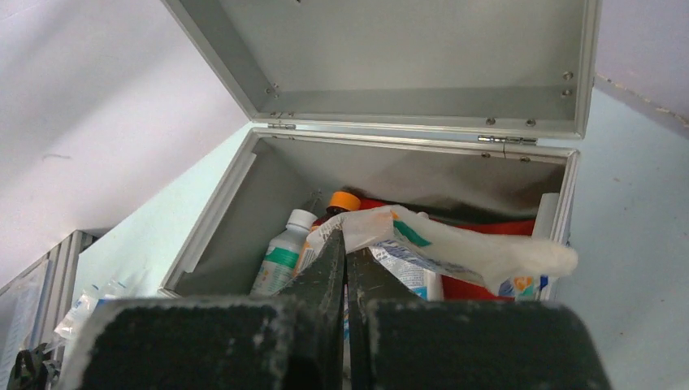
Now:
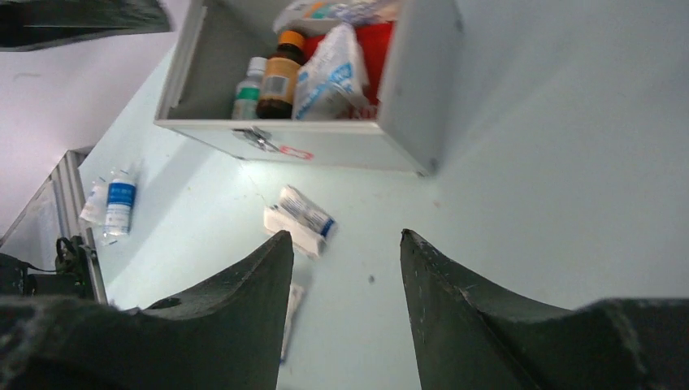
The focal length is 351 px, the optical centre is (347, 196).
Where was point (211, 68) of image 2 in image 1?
[245, 222]
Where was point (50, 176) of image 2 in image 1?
[48, 254]
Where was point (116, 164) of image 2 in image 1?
[117, 270]
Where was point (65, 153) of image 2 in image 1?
[72, 232]
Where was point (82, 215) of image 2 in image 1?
[58, 330]
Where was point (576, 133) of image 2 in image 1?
out of view
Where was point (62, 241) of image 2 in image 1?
[23, 356]
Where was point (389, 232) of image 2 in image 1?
out of view
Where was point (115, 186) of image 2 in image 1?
[105, 303]
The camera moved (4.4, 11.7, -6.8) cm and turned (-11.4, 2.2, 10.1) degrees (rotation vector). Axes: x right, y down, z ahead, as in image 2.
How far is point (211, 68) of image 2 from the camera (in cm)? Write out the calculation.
Same point in image 1: (245, 222)
Lens distortion: small
Corrected for the turn = (245, 222) rotated by (11.4, -2.2, -10.1) degrees = (230, 171)
Parallax in y = 171 - 68 = 103 px
Pixels from centre = 171 - 196 = -25 px
Depth = (focal length * move down - pixels from centre * move ahead) / parallax = (351 * 11.7 - (-25) * (-6.8)) / 103 = (4106.7 - 170) / 103 = 3936.7 / 103 = 38.2 cm
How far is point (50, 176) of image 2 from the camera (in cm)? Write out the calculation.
Same point in image 1: (48, 254)
Lens distortion: small
Corrected for the turn = (48, 254) rotated by (11.4, -2.2, -10.1) degrees = (42, 238)
Parallax in y = 238 - 176 = 62 px
Pixels from centre = 238 - 196 = 42 px
Depth = (focal length * move down - pixels from centre * move ahead) / parallax = (351 * 11.7 - 42 * (-6.8)) / 62 = (4106.7 - (-285.6)) / 62 = 4392.3 / 62 = 70.8 cm
